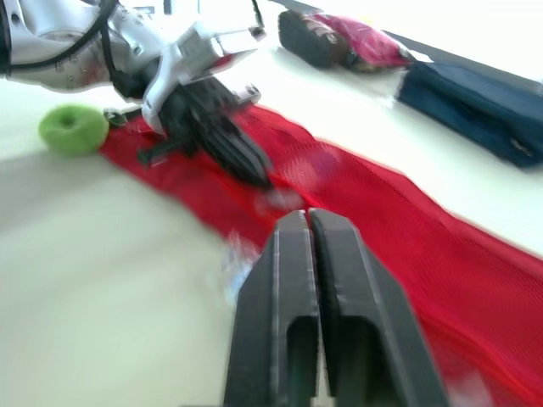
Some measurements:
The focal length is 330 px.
Q1. For this image, determine the depth of the spot at (430, 274).
1. 455mm
2. 145mm
3. 82mm
4. 257mm
A1. 4

Q2. Under 300mm from the camera, the spot at (386, 44)?
1. No
2. Yes
A2. 1

Q3. Work out how far the spot at (450, 349) is from the camera's viewpoint.
1. 212mm
2. 134mm
3. 525mm
4. 333mm
A3. 1

Q4. What's the distance to the spot at (153, 108) from the camera position?
1. 279mm
2. 128mm
A4. 1

